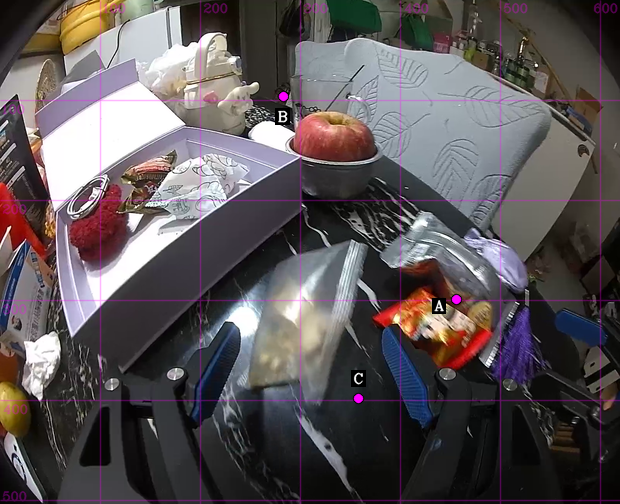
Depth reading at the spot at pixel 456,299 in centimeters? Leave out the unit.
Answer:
13.6
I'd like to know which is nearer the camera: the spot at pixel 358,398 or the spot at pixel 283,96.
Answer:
spot at pixel 358,398
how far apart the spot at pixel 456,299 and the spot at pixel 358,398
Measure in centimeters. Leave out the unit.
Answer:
9.1
